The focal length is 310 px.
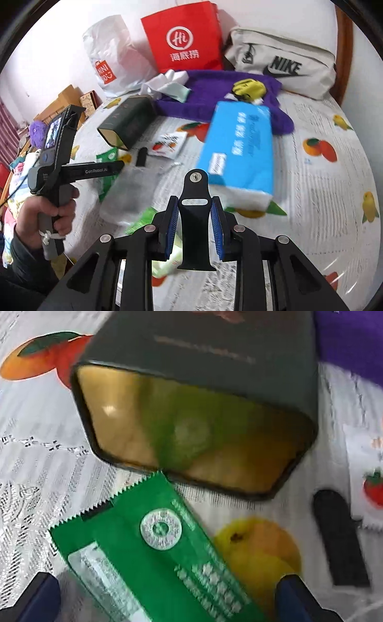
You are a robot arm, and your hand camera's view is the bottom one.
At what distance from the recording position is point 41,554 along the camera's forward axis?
0.372ft

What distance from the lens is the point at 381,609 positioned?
0.371 ft

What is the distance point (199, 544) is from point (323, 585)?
0.187 feet

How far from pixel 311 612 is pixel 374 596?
0.059 m

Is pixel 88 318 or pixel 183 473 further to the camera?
pixel 88 318

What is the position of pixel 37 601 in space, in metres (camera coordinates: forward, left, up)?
(0.084, 0.049, -0.043)

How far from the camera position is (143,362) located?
0.086m

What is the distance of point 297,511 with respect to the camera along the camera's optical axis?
0.441ft

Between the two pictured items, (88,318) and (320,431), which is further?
(88,318)

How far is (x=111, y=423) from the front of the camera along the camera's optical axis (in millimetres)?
110

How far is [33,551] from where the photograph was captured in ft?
0.372

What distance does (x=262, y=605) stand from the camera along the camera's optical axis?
0.112 m

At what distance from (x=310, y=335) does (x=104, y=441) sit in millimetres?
90

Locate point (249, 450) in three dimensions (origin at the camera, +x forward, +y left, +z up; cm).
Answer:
(10.3, -1.9, 0.6)

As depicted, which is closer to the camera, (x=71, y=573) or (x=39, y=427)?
(x=71, y=573)

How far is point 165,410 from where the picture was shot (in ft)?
0.318

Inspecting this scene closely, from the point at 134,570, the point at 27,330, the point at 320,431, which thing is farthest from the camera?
the point at 27,330

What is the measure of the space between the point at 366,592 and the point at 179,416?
11.2 cm

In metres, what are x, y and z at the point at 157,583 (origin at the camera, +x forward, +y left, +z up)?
(0.108, 0.012, -0.043)

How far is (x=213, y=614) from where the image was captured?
0.343 ft

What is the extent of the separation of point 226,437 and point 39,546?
0.086 metres

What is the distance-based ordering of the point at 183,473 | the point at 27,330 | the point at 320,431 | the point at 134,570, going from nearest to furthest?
1. the point at 134,570
2. the point at 183,473
3. the point at 320,431
4. the point at 27,330
